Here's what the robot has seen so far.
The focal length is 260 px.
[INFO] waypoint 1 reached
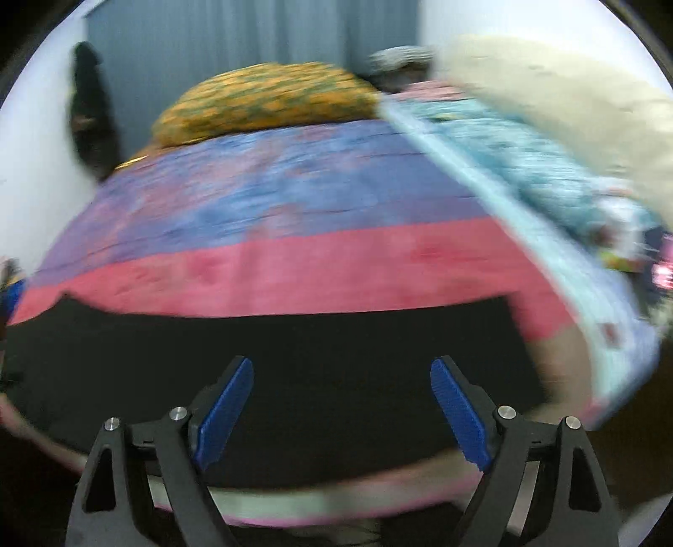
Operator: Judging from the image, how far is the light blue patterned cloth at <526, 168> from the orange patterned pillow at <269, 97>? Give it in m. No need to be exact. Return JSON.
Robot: {"estimate_m": 0.83}
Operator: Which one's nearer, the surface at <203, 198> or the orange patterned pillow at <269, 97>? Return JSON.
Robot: {"estimate": "surface at <203, 198>"}
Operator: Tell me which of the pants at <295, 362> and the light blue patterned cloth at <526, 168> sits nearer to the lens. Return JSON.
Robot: {"estimate": "pants"}
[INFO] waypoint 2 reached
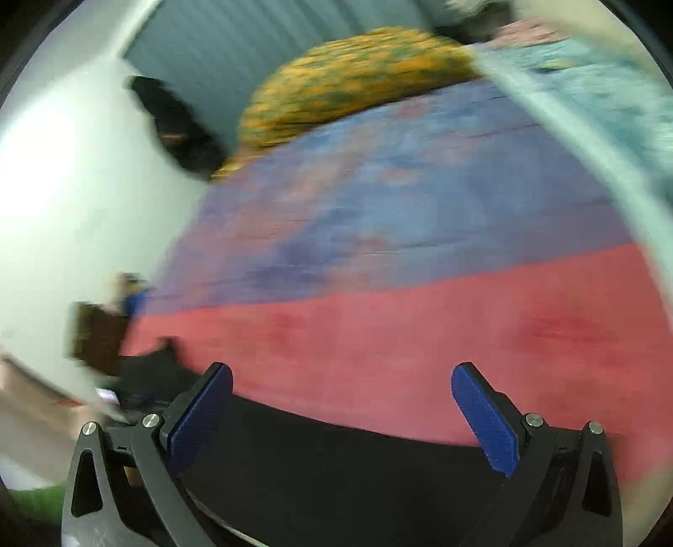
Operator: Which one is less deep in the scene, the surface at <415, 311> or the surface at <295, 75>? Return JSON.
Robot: {"estimate": "surface at <415, 311>"}
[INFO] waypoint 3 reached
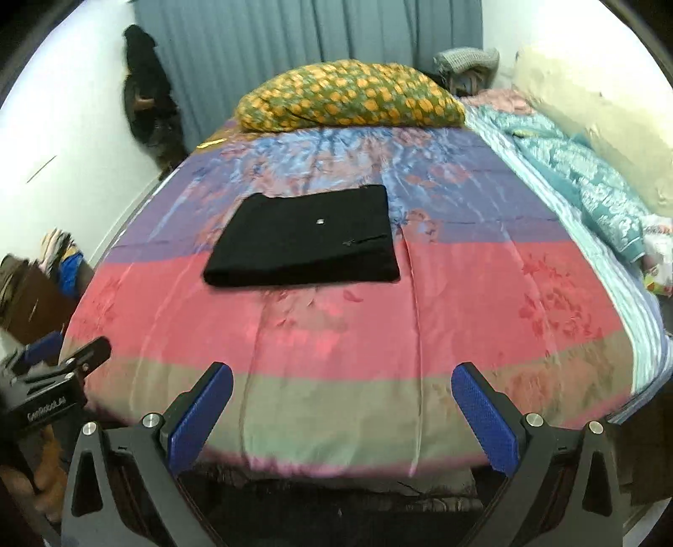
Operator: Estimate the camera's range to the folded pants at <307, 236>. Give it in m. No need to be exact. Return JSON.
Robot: {"estimate_m": 0.42}
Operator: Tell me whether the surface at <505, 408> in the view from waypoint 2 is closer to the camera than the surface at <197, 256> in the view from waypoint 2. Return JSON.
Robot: {"estimate": true}
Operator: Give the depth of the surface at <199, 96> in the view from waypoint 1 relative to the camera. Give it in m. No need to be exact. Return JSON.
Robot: {"estimate_m": 0.70}
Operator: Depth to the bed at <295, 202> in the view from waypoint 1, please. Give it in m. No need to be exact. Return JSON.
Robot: {"estimate_m": 0.45}
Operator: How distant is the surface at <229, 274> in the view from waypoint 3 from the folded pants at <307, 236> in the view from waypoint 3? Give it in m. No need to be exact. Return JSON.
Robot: {"estimate_m": 0.14}
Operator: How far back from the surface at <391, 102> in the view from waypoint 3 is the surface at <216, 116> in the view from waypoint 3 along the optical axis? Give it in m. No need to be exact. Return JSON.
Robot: {"estimate_m": 1.06}
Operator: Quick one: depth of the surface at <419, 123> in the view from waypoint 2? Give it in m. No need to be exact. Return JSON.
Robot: {"estimate_m": 0.52}
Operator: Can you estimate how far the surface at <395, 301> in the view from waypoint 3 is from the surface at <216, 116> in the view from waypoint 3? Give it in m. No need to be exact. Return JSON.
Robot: {"estimate_m": 2.50}
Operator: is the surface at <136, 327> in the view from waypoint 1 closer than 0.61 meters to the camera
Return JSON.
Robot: {"estimate": true}
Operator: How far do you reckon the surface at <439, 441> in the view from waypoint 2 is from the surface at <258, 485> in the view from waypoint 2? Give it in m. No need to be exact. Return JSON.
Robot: {"estimate_m": 0.21}
